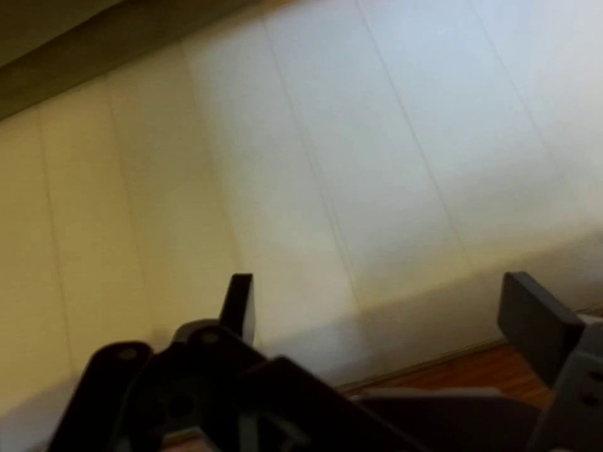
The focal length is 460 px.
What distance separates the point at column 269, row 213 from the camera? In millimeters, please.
I'd say 369 mm.
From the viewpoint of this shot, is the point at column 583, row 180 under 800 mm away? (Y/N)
Y
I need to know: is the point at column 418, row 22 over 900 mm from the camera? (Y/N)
N
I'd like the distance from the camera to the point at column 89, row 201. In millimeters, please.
Approximately 413 mm.
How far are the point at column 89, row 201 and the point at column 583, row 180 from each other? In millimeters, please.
Around 397 mm, point to point.
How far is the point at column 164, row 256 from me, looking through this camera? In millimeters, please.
That's 379 mm.
